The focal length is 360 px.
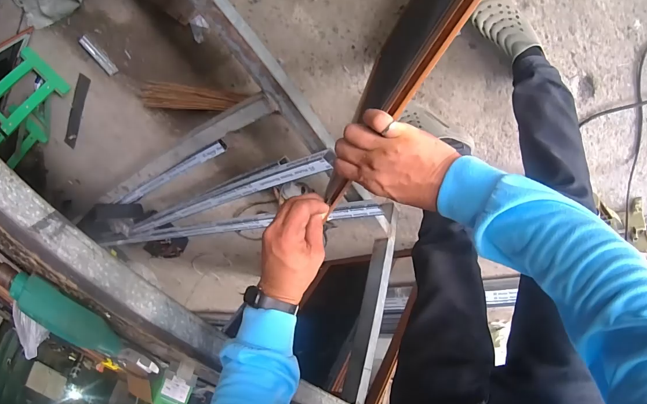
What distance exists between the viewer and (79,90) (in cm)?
112.0

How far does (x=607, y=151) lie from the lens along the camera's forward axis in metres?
0.80

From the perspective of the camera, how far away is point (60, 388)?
4989mm

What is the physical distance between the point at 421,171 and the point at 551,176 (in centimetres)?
31.1

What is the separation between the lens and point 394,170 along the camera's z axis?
0.35 metres

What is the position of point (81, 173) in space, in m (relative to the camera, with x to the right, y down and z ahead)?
(-1.293, -0.196, 1.598)

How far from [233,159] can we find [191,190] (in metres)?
0.33

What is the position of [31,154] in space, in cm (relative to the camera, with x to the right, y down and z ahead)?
(-145.0, -29.3, 133.7)

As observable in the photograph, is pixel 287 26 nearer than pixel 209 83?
Yes

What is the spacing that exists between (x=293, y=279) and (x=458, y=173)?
0.762 ft

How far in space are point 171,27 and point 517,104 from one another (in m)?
0.94

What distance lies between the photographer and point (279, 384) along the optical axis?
396mm

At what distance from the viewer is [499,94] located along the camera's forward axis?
81.8 cm

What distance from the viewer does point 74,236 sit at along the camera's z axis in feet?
1.20

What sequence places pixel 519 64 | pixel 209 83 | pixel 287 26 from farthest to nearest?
pixel 209 83 > pixel 287 26 > pixel 519 64

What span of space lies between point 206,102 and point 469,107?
0.78m

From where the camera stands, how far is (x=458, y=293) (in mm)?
559

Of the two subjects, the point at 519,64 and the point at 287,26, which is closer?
the point at 519,64

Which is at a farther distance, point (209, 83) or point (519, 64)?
point (209, 83)

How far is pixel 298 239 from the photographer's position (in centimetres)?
41.8

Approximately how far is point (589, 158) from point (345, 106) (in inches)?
29.20

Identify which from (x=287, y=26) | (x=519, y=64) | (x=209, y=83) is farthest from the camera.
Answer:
(x=209, y=83)

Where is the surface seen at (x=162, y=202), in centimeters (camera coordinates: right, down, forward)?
(-76.7, -1.3, 158.6)
